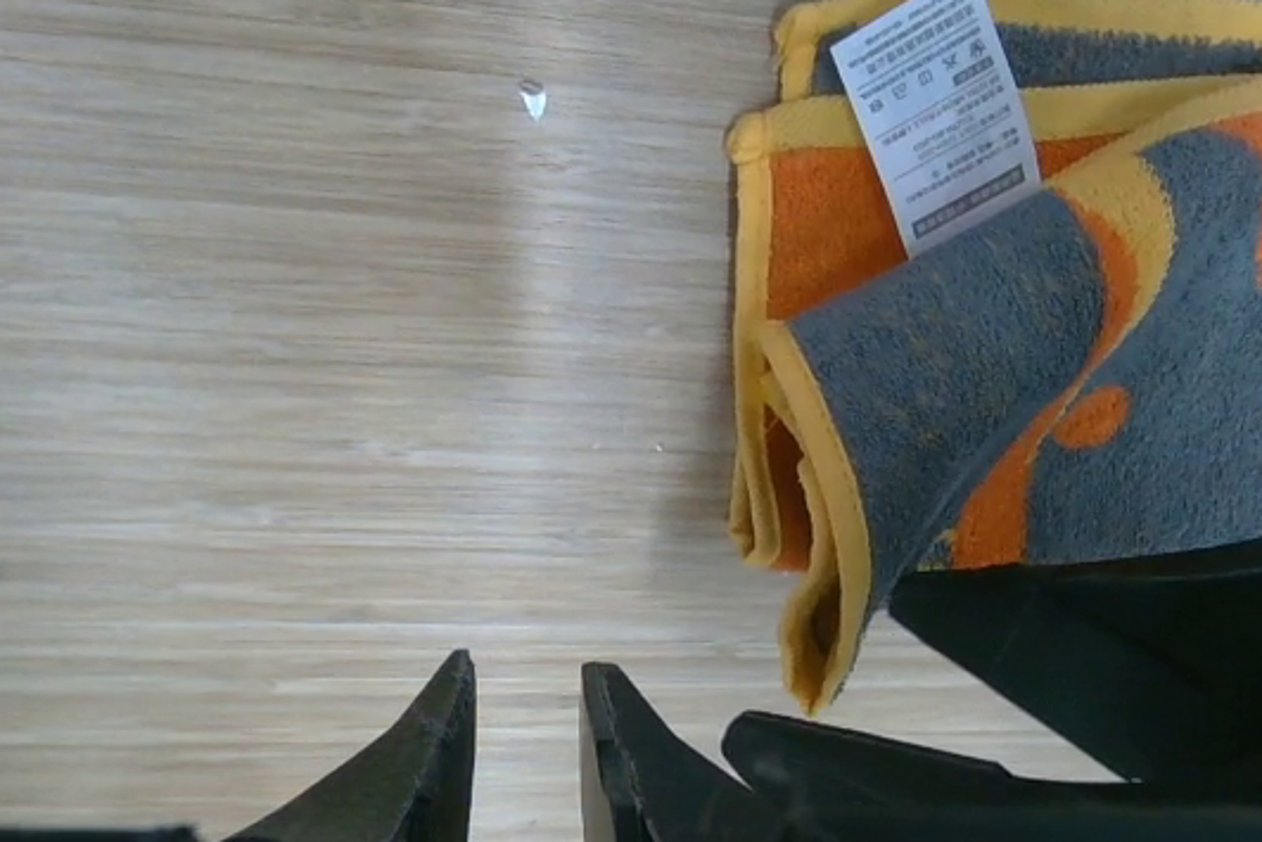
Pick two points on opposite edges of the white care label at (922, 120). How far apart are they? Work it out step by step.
Real size ≈ 3.2 cm
Opposite edges: (866, 142), (1017, 84)
Apparent size = sqrt((1017 - 866)^2 + (142 - 84)^2) = 162 px
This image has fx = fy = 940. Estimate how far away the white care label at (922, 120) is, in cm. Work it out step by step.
Depth = focal length * real size / apparent size = 940 * 3.2 / 162 = 18.6 cm
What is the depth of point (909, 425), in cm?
18.6
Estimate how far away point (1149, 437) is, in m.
0.23
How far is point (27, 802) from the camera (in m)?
0.26
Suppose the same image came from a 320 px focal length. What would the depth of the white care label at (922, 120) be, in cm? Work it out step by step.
Depth = focal length * real size / apparent size = 320 * 3.2 / 162 = 6.3 cm
